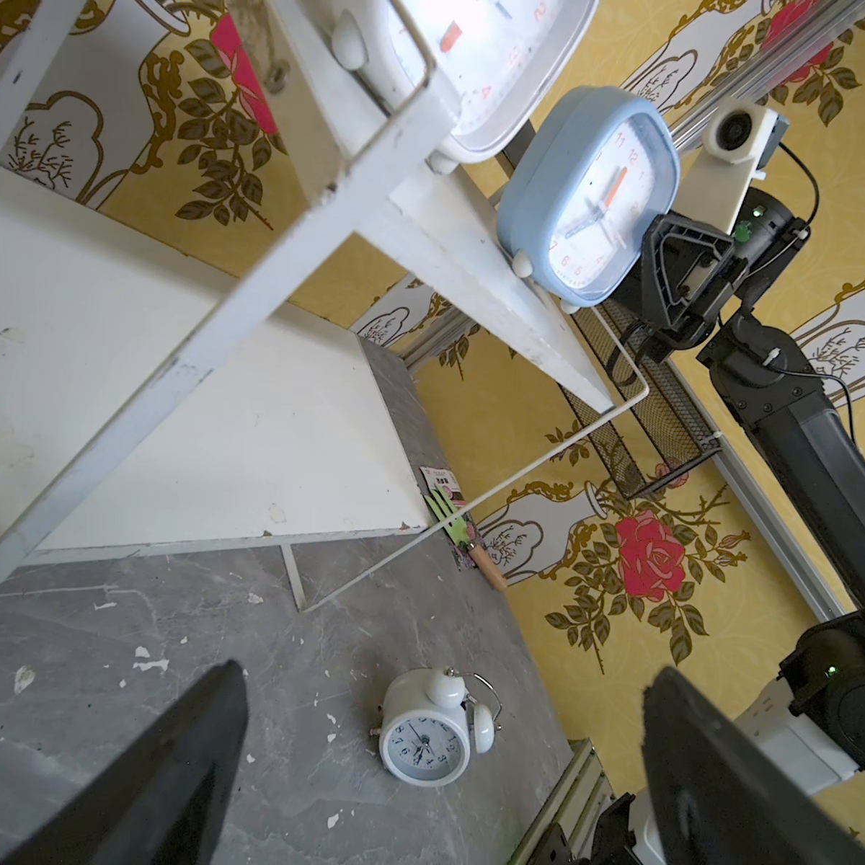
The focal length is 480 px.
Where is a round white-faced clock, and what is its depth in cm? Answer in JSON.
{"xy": [438, 725], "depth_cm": 42.6}
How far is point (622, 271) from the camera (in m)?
0.250
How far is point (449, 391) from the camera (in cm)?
101.9
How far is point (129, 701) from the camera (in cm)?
31.1
